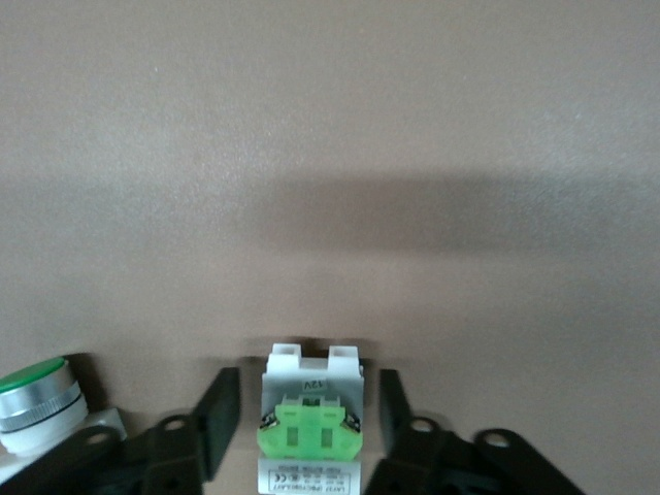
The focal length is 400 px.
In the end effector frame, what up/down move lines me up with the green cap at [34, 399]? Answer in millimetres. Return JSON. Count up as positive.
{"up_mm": 11}

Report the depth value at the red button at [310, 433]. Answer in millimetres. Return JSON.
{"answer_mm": 134}

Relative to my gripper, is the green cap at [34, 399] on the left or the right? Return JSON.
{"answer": "left"}

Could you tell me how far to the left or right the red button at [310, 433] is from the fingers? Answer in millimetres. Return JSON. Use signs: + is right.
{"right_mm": 3}

